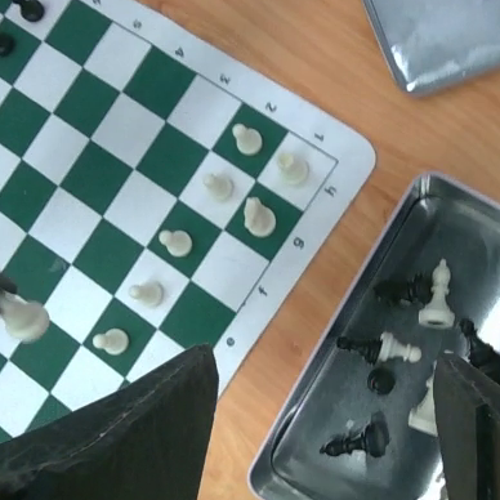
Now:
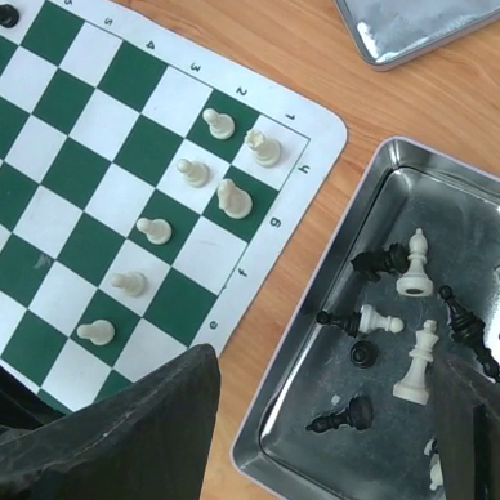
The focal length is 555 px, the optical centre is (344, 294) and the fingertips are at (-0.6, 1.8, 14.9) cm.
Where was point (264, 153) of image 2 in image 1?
[292, 174]
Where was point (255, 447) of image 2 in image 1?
[268, 468]
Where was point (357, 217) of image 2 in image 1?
[384, 246]
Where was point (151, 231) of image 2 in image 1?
[171, 242]
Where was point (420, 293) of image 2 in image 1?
[441, 324]
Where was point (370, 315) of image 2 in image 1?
[390, 343]
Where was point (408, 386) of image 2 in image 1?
[422, 416]
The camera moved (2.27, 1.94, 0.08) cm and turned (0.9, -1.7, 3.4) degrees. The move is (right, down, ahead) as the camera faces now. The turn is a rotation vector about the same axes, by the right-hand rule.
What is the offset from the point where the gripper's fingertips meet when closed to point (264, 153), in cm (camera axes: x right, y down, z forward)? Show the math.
In image 1: (292, 174)
Lens distortion: small
Without the rotation = (292, 174) rotated by (-0.9, 1.7, -3.4) degrees = (302, 186)
Shift in x = 302 - 264 = 38 px
Pixels from centre = 302 - 344 = -42 px
Depth = (focal length · move right - pixels from centre · move ahead) / shift = (555 · 2.27 - (-42) · 0.08) / 38 = (1259.85 - (-3.36)) / 38 = 1263.21 / 38 = 33.2 cm
Right of the camera = (x - centre x) · depth / focal length = (264 - 344) · 33.2 / 555 = -4.8 cm
Down from the camera = (y - centre y) · depth / focal length = (153 - 294) · 33.2 / 555 = -8.4 cm
Offset = (right, down, depth) - fingertips = (-4.8, -8.4, 33.2) - (-0.6, 1.8, 14.9) = (-4.2, -10.2, 18.3) cm
Would the fingertips close on that exact spot? no
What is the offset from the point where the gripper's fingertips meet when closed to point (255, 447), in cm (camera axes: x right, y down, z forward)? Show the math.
In image 1: (268, 468)
Lens distortion: small
Without the rotation = (268, 468) rotated by (-0.9, 1.7, -3.4) degrees = (295, 481)
Shift in x = 295 - 255 = 40 px
Pixels from centre = 295 - 344 = -49 px
Depth = (focal length · move right - pixels from centre · move ahead) / shift = (555 · 2.27 - (-49) · 0.08) / 40 = (1259.85 - (-3.92)) / 40 = 1263.77 / 40 = 31.6 cm
Right of the camera = (x - centre x) · depth / focal length = (255 - 344) · 31.6 / 555 = -5.1 cm
Down from the camera = (y - centre y) · depth / focal length = (447 - 294) · 31.6 / 555 = 8.7 cm
Offset = (right, down, depth) - fingertips = (-5.1, 8.7, 31.6) - (-0.6, 1.8, 14.9) = (-4.5, 6.9, 16.7) cm
Would the fingertips close on that exact spot? no
